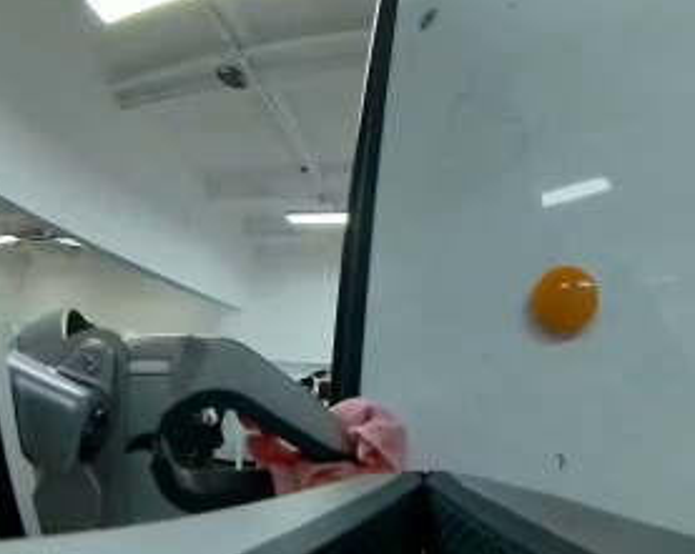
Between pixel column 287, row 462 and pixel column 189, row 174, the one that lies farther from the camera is pixel column 189, row 174.
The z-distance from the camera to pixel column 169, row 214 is 401.5 cm.
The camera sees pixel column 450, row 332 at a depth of 19.2 cm.
